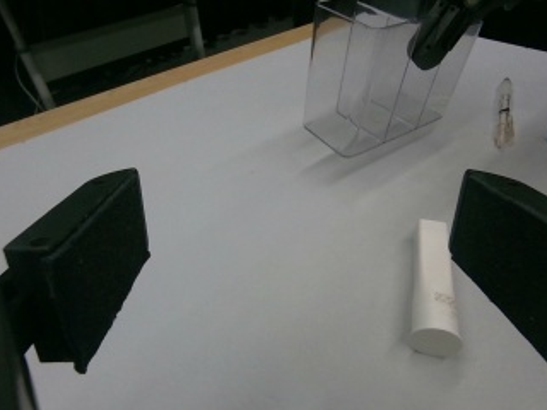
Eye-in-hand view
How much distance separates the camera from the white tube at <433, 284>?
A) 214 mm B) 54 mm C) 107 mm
A
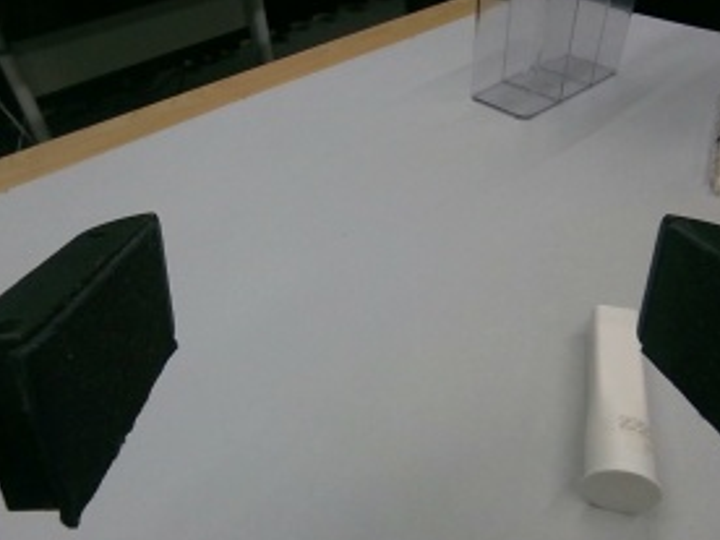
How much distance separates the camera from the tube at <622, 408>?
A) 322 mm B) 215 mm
B
